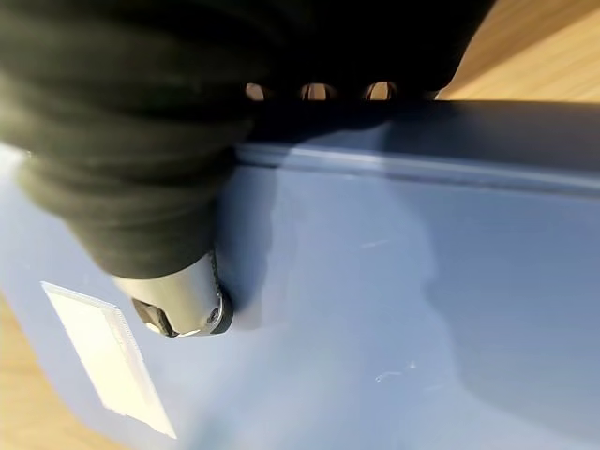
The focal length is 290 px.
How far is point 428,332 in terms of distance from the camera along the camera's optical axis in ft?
0.288

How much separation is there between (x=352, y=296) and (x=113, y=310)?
9.0 cm

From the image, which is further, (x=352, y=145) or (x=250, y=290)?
(x=250, y=290)

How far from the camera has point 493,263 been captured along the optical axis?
7.0 centimetres

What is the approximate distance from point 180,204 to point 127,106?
0.074 ft

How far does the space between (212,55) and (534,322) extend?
0.102 metres

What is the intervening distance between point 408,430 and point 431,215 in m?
0.098

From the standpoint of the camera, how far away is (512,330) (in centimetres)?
8.1

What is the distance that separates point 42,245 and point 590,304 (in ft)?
0.536

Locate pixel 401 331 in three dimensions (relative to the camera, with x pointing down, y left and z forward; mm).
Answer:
(28, -35, 90)

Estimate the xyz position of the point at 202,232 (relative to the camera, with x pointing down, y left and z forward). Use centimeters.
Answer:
(-0.2, 2.1, 7.4)

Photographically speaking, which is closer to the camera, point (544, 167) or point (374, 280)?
point (544, 167)

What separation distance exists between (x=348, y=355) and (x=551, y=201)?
0.070 metres

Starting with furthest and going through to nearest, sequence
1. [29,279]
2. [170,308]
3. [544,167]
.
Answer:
[29,279], [170,308], [544,167]

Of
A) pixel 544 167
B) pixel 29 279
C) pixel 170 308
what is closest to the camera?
pixel 544 167

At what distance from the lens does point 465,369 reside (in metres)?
0.091

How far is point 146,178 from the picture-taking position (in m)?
0.061

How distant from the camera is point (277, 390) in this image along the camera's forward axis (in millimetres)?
107

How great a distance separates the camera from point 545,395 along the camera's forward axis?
0.285 ft

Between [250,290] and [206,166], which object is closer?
[206,166]

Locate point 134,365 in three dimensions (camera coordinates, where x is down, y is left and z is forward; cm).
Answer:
(5.4, 6.5, 12.7)

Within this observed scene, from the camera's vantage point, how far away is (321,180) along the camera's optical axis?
0.065m

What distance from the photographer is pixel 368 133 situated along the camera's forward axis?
0.065 metres
